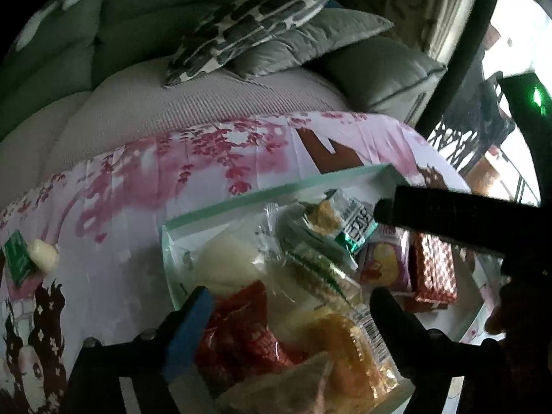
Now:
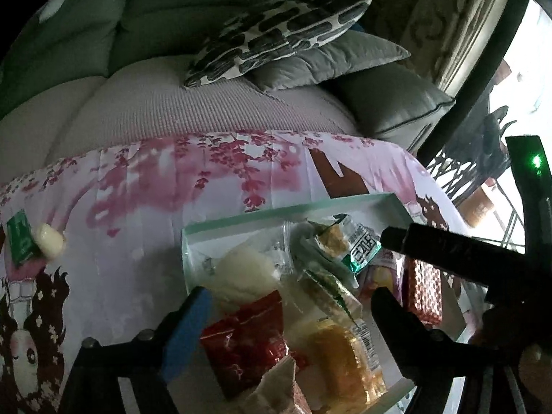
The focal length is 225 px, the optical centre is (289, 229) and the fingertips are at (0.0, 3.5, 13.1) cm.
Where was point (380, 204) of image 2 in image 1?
[377, 177]
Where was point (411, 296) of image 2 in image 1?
[420, 274]
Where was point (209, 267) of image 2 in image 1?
[188, 261]
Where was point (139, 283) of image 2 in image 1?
[127, 285]
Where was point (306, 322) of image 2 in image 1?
[300, 312]
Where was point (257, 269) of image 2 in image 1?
[238, 257]
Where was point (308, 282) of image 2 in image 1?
[295, 267]
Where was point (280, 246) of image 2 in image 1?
[263, 230]
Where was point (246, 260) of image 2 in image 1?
[226, 249]
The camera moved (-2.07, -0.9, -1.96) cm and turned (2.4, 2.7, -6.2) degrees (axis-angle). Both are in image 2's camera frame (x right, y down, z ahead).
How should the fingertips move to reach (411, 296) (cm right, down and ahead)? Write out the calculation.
In image 1: (420, 274)
Lens distortion: too large to triangulate
Depth ≈ 20.7 cm
Right of the camera ≈ 13.0 cm
Down from the camera ≈ 7.2 cm
Offset = (right, down, depth) − fingertips = (13.0, 7.2, 20.7) − (0.0, 3.5, 13.1) = (13.0, 3.7, 7.6) cm
Between the fingers? no
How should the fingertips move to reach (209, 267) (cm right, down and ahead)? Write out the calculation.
In image 1: (188, 261)
Lens distortion: too large to triangulate
Depth ≈ 16.7 cm
Right of the camera ≈ -6.3 cm
Down from the camera ≈ 3.0 cm
Offset = (right, down, depth) − fingertips = (-6.3, 3.0, 16.7) − (0.0, 3.5, 13.1) = (-6.3, -0.5, 3.6) cm
Between the fingers? no
